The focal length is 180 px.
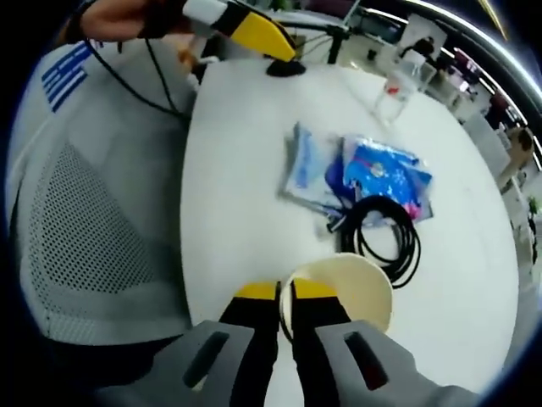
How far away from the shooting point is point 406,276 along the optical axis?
16.4 cm

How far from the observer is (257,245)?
16.9cm

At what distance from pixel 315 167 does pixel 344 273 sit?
13.9 cm

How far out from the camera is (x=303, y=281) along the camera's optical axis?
90 mm

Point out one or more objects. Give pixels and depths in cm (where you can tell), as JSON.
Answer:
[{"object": "mouse", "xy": [286, 68], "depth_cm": 33.7}, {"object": "paper cup", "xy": [351, 288], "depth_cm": 9.8}, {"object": "cable", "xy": [385, 233]}]

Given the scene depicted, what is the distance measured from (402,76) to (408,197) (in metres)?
0.219

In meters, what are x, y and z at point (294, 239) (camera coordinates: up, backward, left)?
(-0.041, -0.176, -0.015)

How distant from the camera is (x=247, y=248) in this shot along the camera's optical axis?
16.7 centimetres

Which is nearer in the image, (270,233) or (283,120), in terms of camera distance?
(270,233)

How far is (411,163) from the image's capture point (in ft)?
0.691

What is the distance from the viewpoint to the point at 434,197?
230 mm

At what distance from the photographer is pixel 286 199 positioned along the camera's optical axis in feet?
0.643

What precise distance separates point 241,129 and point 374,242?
230 millimetres

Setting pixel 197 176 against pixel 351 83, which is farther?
pixel 351 83

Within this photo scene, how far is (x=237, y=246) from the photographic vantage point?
6.56 inches

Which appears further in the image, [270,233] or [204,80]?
[204,80]

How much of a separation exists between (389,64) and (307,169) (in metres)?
3.914

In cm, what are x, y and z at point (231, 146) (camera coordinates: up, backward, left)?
(6.9, -22.4, 6.3)
